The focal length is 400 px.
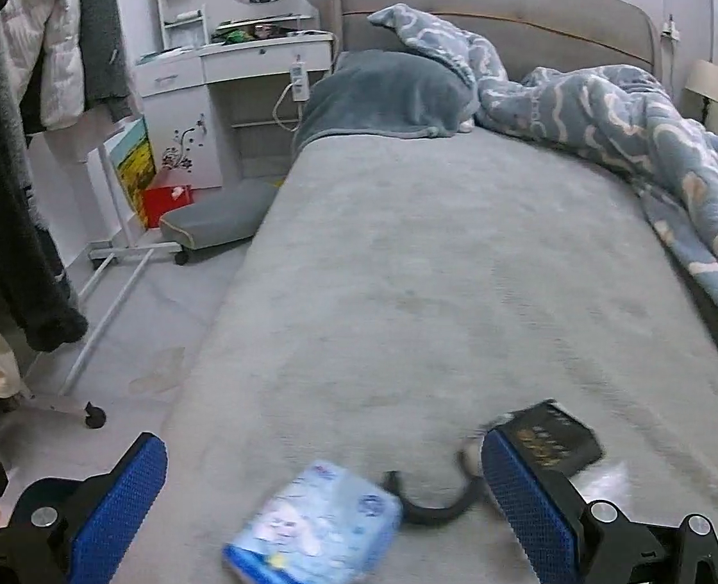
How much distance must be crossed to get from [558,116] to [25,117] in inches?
49.21

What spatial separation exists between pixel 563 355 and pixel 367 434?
16.4 centimetres

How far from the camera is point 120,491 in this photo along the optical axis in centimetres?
7.2

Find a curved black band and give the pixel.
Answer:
(429, 511)

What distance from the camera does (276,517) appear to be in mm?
165

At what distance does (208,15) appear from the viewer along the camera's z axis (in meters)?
1.319

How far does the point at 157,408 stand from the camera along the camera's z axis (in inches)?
29.46

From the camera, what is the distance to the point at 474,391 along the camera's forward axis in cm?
24.7

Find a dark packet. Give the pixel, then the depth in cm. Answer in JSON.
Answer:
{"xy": [554, 436], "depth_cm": 19.6}

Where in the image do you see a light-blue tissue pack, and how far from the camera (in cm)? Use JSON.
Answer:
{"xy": [315, 536], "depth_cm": 15.7}

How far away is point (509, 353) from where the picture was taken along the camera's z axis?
0.897 feet

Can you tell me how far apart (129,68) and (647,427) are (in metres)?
1.165

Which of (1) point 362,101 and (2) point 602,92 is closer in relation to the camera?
(2) point 602,92

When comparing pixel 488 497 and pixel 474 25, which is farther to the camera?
pixel 474 25

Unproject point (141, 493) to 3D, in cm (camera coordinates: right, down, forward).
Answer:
(-5.6, 5.3, 8.2)

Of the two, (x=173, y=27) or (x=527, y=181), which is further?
(x=173, y=27)

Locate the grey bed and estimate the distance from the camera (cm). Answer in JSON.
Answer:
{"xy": [452, 283], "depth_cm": 34.3}

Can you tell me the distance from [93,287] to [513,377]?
1.301 meters

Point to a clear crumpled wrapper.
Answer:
(609, 478)

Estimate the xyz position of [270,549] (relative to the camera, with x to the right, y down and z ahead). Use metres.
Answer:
(-0.039, 0.118, 0.149)

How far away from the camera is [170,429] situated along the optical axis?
0.240 metres

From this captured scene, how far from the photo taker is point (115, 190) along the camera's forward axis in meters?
1.146
